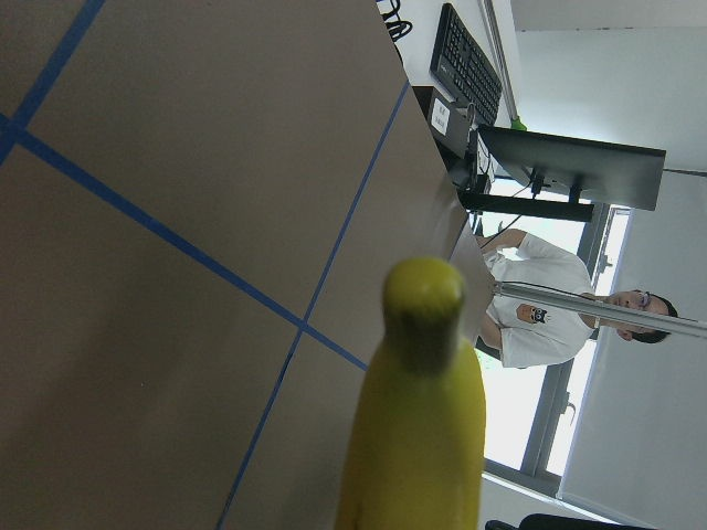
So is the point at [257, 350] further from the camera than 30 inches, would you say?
no
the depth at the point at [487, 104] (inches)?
I'd say 52.6 inches.
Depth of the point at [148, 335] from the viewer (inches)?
Looks like 17.6 inches.
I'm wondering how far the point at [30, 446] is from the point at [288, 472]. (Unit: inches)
I get 14.7 inches.
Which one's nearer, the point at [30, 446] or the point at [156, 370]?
The point at [30, 446] is nearer.
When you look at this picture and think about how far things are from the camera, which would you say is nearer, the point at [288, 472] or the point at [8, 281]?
The point at [8, 281], by the look of it.
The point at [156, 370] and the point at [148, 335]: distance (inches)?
approx 1.5 inches
